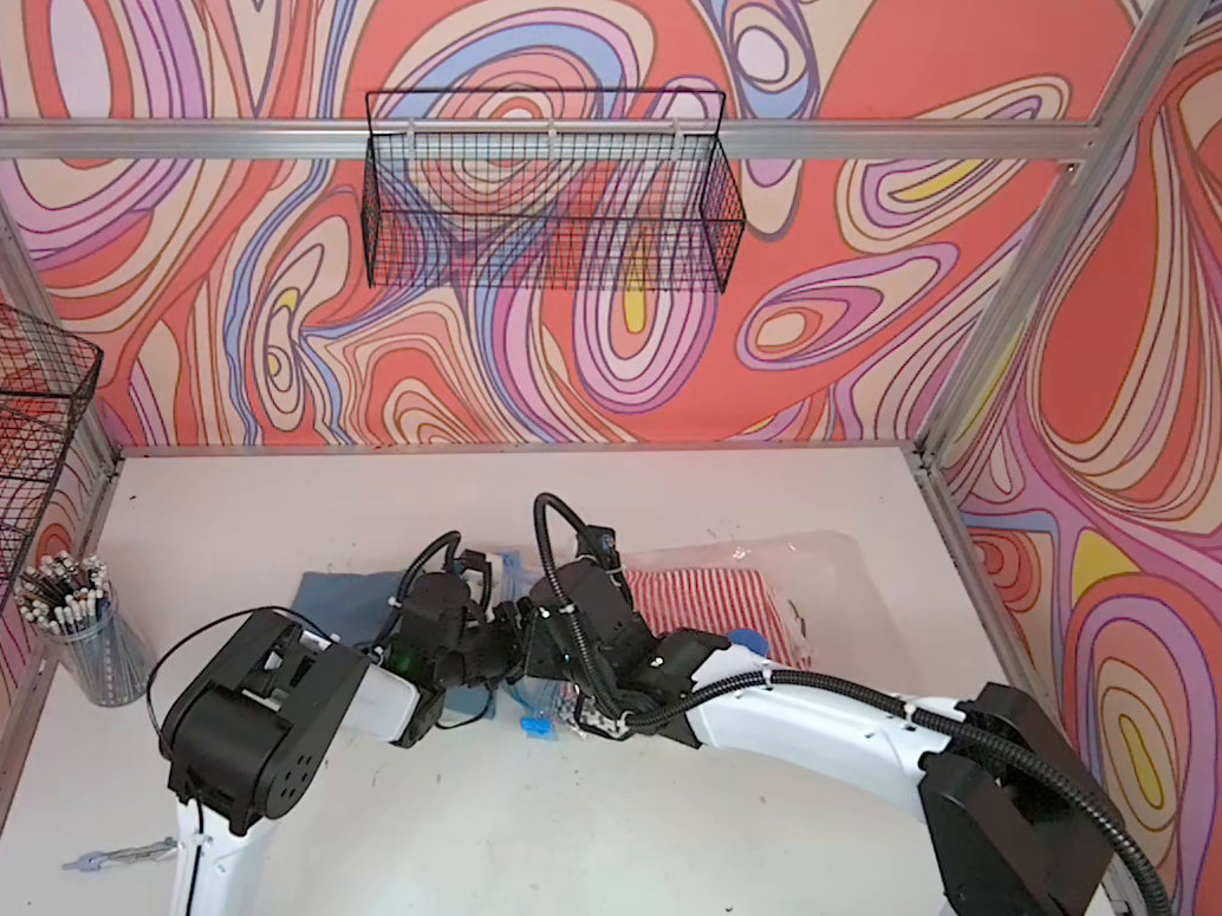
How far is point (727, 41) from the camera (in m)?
0.869
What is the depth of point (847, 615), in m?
1.054
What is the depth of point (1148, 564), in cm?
86.6
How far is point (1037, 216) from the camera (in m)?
0.997
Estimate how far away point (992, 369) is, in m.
1.132
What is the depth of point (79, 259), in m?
1.029
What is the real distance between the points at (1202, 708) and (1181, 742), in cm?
5.3
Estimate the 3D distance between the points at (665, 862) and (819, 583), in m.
0.406
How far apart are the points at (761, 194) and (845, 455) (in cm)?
44.3
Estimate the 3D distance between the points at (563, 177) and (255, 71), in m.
0.343
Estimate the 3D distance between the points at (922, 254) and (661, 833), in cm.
74.6
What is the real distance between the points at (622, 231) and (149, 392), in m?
0.666
